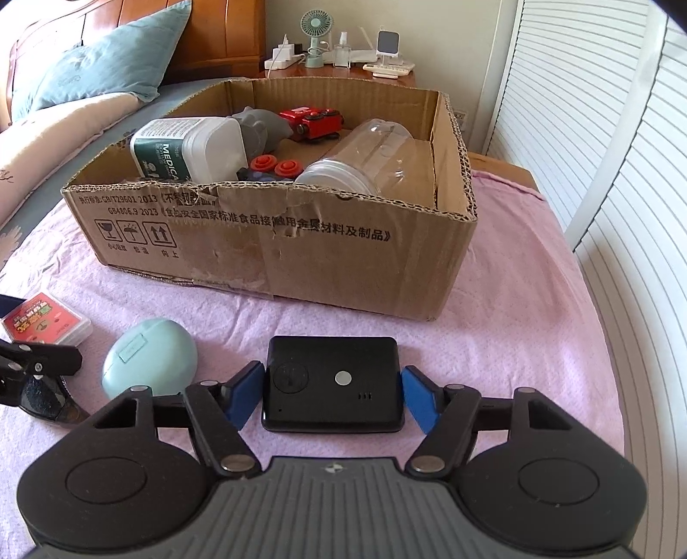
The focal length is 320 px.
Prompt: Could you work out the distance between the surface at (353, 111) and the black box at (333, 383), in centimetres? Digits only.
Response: 29.9

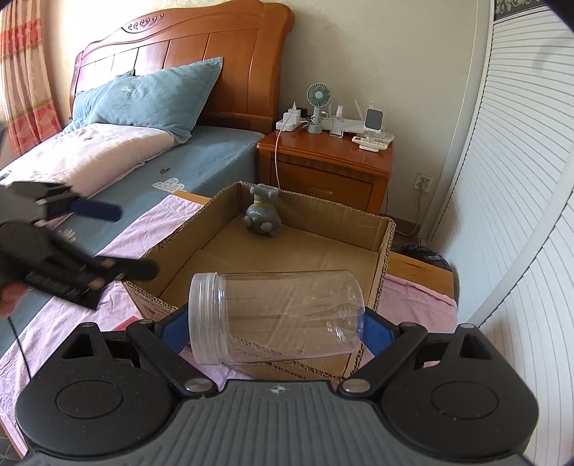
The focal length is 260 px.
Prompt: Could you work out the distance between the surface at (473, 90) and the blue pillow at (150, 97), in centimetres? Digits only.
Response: 135.5

